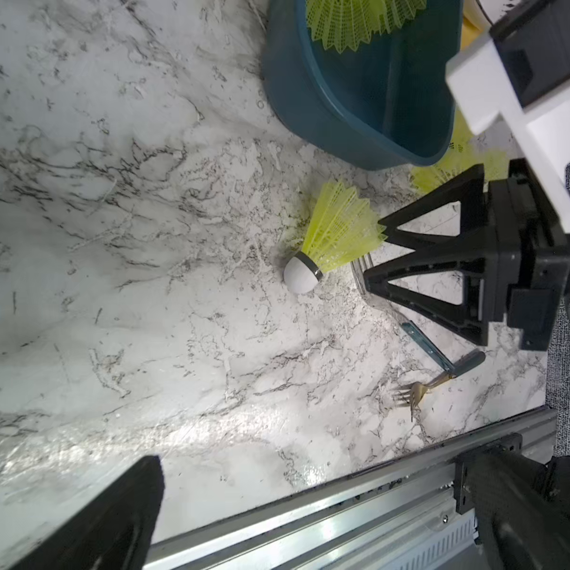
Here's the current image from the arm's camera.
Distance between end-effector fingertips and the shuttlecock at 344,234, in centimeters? about 17cm
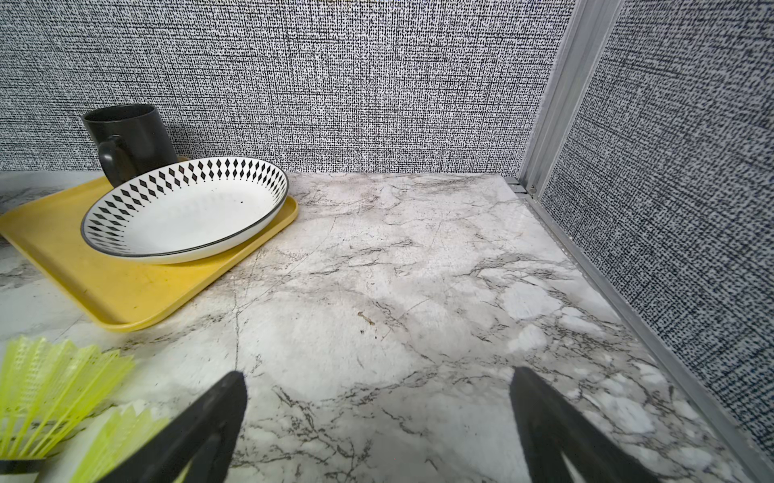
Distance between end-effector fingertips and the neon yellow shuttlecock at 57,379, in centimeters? about 20cm
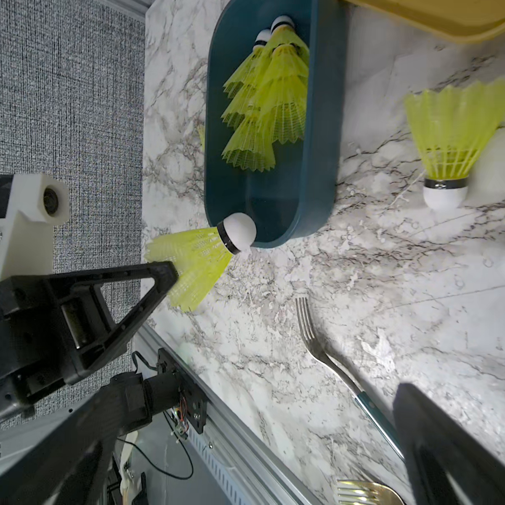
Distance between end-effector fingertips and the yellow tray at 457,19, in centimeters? about 27cm
